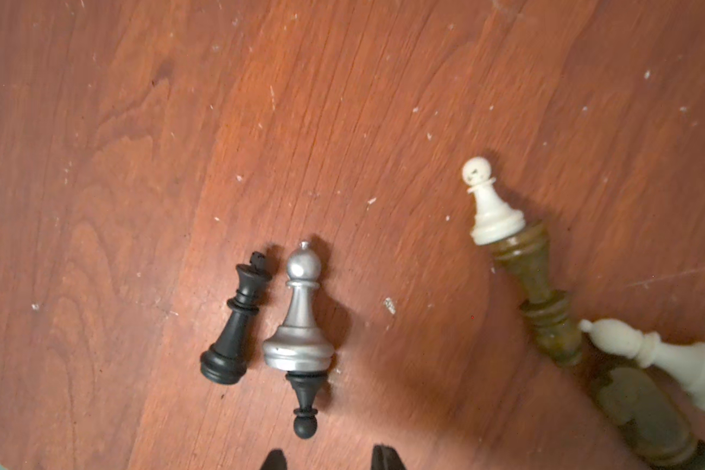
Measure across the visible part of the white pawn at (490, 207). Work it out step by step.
True span: about 2.4 cm
Endpoints: (471, 159), (502, 238)
Span in the image = sqrt((502 - 471)^2 + (238 - 159)^2) = 85 px
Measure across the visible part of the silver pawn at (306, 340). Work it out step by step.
True span: about 2.1 cm
Endpoints: (275, 333), (333, 346)
Span in the image = sqrt((333 - 275)^2 + (346 - 333)^2) = 59 px
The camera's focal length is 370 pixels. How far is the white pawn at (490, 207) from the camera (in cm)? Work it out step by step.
Depth = focal length * true span / span in the image = 370 * 2.4 / 85 = 10.4 cm
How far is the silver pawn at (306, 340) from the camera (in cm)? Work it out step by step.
Depth = focal length * true span / span in the image = 370 * 2.1 / 59 = 13.2 cm
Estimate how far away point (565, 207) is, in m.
0.115
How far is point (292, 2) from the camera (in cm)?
13.2
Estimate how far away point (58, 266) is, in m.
0.170
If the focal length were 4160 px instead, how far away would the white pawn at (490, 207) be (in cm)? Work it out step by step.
Depth = focal length * true span / span in the image = 4160 * 2.4 / 85 = 117.5 cm
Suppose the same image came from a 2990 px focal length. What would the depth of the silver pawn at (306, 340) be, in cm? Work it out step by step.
Depth = focal length * true span / span in the image = 2990 * 2.1 / 59 = 106.4 cm
